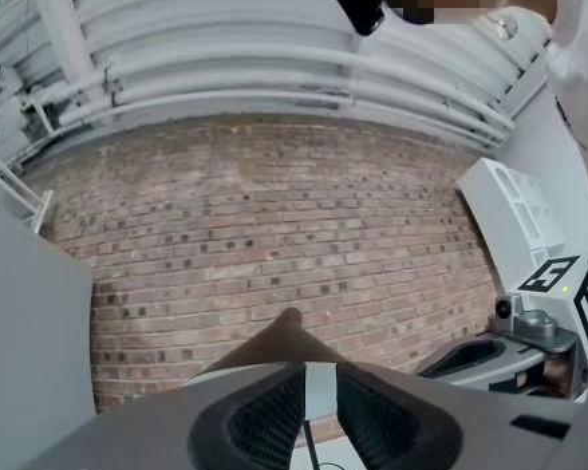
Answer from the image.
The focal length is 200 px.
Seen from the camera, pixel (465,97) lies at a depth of 116.5 centimetres.
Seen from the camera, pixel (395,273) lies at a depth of 86.4 centimetres.
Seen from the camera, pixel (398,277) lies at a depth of 85.6 centimetres.
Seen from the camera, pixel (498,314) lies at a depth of 12.4 centimetres.
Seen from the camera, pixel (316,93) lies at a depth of 122.8 centimetres.
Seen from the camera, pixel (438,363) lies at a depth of 12.4 centimetres.
